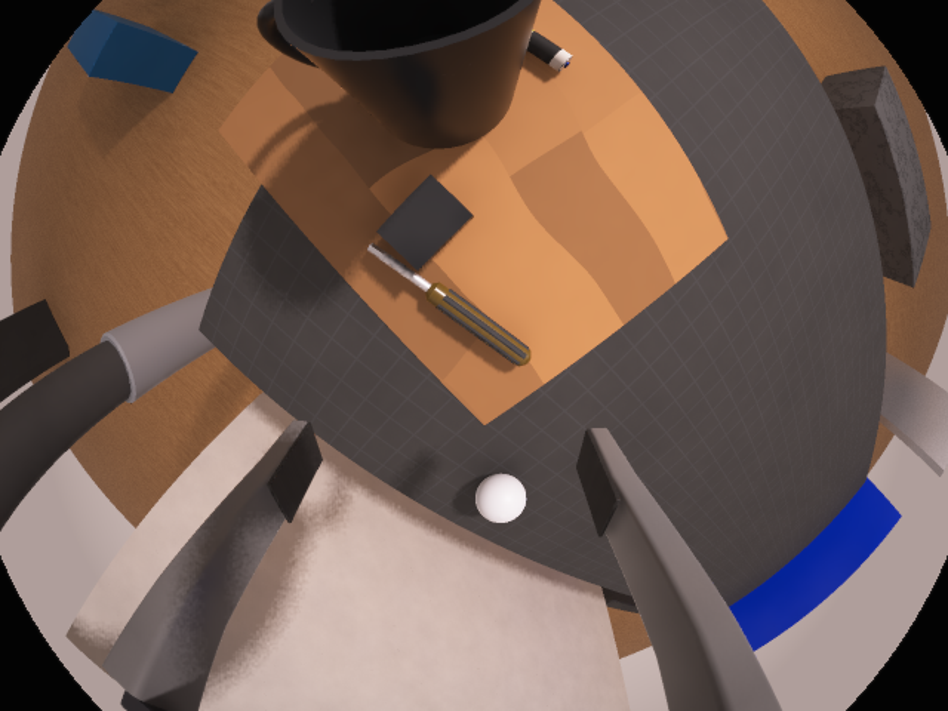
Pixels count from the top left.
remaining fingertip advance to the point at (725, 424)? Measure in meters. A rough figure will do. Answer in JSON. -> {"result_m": 0.10}
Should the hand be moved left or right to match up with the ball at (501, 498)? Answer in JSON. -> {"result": "right"}
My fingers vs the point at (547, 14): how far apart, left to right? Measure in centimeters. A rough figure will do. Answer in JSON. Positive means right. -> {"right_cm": 6}
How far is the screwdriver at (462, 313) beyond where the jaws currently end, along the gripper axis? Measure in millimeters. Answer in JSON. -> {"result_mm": 90}
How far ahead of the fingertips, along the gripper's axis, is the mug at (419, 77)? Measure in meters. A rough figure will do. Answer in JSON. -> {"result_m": 0.01}
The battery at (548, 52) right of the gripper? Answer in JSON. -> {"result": true}
